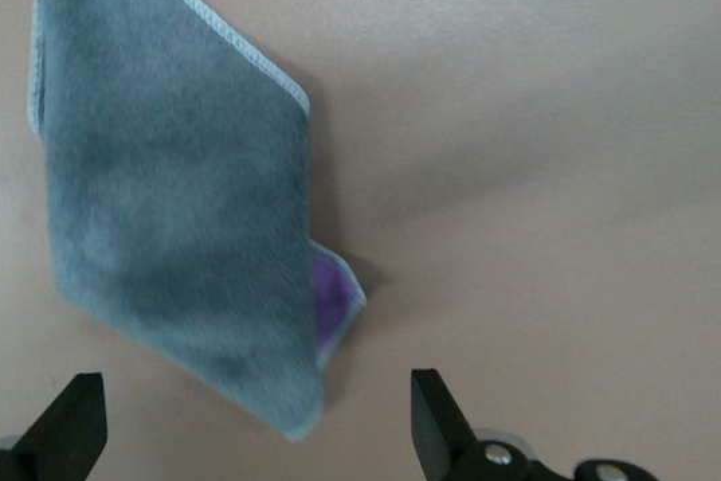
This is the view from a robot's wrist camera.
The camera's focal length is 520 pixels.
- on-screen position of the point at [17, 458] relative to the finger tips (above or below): Below.
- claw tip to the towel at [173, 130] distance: 0.13 m.
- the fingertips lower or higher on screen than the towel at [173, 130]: Lower.
